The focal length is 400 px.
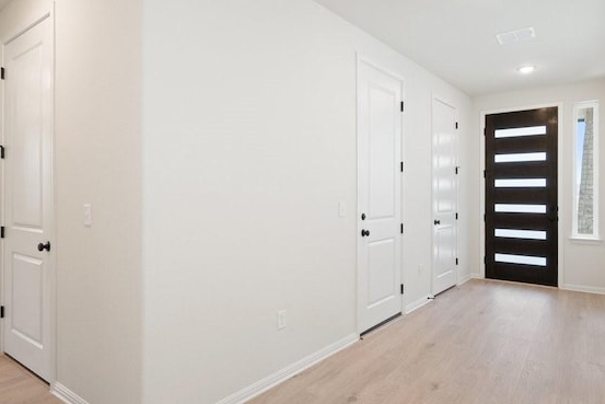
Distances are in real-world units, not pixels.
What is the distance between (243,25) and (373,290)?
245cm

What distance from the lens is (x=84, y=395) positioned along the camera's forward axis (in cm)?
230

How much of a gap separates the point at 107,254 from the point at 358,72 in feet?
7.75

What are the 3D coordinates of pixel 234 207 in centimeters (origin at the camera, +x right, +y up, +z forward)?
(-39, -3, 234)

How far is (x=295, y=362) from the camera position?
2793mm

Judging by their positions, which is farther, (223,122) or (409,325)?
(409,325)

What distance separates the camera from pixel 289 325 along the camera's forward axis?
9.00ft

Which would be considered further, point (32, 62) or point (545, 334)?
point (545, 334)

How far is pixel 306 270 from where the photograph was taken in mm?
2874

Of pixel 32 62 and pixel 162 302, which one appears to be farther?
pixel 32 62

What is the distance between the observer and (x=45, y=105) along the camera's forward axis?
2598mm

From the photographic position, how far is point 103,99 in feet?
7.03

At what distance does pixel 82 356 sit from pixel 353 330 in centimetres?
198

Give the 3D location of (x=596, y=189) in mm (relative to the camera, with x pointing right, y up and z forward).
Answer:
(3752, 154, 5003)

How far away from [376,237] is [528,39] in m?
2.29

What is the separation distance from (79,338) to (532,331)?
12.0ft

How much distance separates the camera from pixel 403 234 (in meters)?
4.07

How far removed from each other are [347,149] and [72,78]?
1955 millimetres

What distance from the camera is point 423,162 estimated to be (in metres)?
4.50

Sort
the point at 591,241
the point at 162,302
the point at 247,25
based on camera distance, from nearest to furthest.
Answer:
the point at 162,302 → the point at 247,25 → the point at 591,241

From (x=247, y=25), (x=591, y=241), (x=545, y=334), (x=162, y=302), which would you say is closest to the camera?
(x=162, y=302)

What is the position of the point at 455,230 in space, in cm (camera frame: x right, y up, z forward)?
(208, -38, 538)

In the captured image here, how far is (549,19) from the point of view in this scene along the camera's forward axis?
3155 millimetres
